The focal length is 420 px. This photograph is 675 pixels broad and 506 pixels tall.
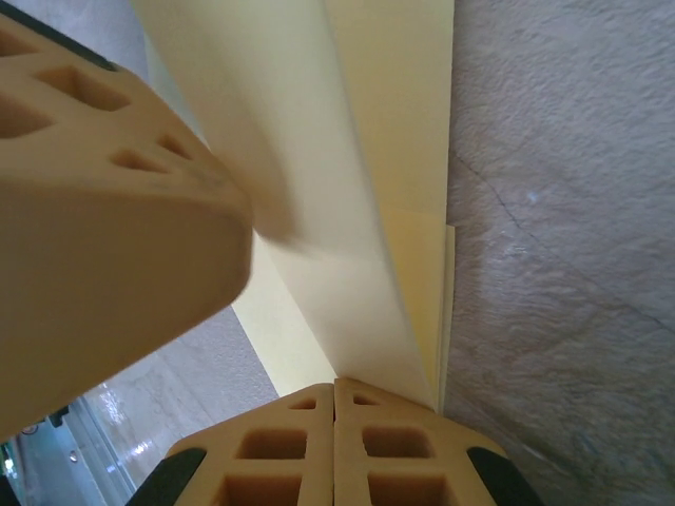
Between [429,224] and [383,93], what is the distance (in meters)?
0.023

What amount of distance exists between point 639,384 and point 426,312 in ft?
0.101

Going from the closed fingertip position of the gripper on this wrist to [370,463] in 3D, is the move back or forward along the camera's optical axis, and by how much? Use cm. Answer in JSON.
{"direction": "back", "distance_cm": 3.4}

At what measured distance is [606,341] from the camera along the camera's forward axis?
55mm

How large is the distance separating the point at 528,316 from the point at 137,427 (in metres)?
0.210

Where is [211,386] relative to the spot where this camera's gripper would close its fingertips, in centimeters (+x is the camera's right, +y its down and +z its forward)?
(-4.2, 1.2, 4.6)

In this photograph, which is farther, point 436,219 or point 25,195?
point 436,219

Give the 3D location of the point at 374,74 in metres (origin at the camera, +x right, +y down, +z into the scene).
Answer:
(0.007, -0.029, 0.068)

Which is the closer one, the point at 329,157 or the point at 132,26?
the point at 329,157

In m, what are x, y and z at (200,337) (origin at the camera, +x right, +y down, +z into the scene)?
(-0.044, 0.029, 0.136)

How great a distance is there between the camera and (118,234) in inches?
1.62

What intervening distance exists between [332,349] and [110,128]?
0.060m

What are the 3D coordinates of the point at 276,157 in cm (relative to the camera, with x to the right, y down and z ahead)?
(-1.2, -1.9, 8.3)

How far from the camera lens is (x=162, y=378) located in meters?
0.169

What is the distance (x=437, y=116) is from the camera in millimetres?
64

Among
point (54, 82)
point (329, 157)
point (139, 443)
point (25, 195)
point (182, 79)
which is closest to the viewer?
point (25, 195)

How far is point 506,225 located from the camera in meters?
0.061

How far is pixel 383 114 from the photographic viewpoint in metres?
0.069

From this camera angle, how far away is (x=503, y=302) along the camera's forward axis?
0.209 feet

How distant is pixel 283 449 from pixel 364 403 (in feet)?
0.058

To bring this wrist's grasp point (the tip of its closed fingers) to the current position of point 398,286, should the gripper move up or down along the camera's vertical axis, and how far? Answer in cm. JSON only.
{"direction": "up", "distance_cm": 2.7}

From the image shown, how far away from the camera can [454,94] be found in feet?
0.203

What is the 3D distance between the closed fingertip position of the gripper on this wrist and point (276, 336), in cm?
2.2

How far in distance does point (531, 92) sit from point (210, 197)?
0.044m

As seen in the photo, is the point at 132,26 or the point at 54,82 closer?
the point at 54,82

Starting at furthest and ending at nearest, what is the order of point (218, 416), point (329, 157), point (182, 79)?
point (218, 416) → point (182, 79) → point (329, 157)

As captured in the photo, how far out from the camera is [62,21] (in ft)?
0.520
